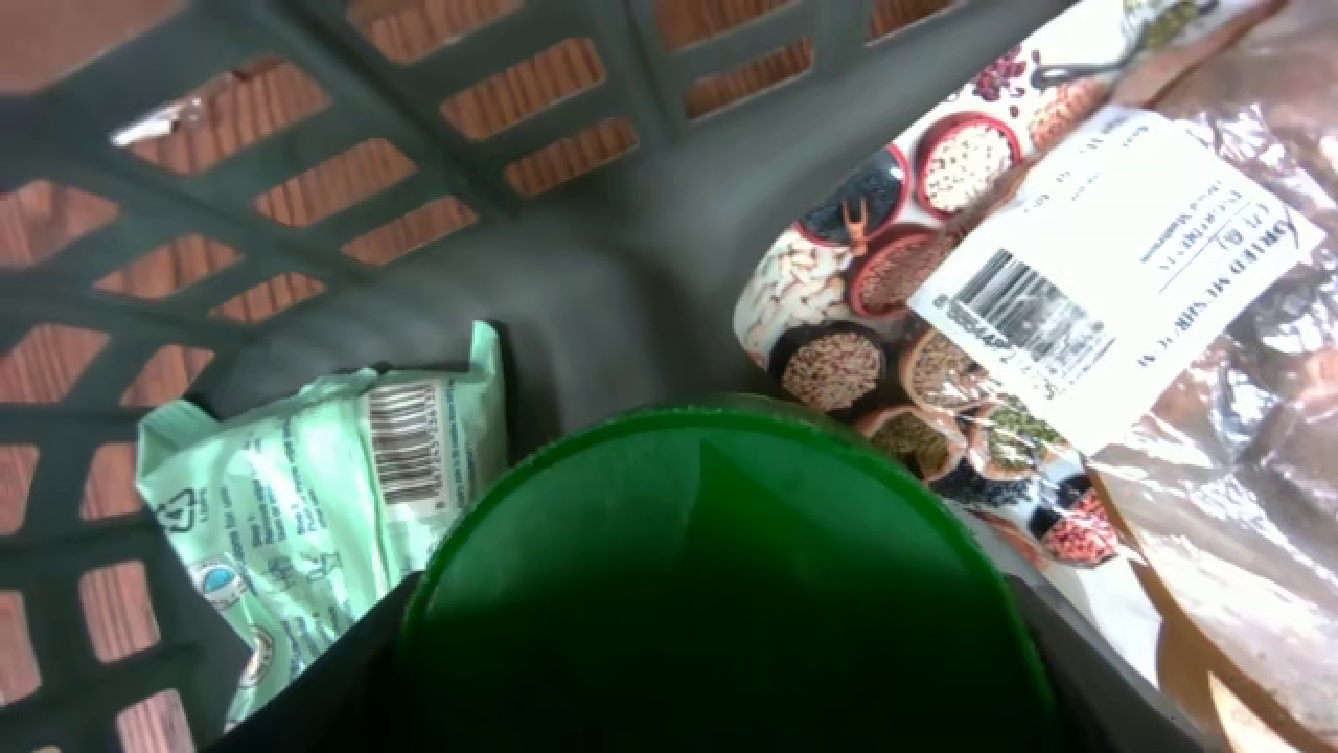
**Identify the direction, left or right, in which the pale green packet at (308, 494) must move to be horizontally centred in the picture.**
right

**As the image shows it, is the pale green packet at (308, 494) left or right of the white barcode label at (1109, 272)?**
left

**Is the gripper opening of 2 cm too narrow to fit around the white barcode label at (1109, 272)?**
yes

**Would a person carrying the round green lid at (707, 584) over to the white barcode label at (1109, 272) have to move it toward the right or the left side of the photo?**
right

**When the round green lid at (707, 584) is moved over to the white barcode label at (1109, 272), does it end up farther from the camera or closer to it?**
farther

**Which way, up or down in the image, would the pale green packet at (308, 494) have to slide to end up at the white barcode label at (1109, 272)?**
up

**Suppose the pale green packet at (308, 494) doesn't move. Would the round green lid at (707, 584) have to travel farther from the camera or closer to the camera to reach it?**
farther

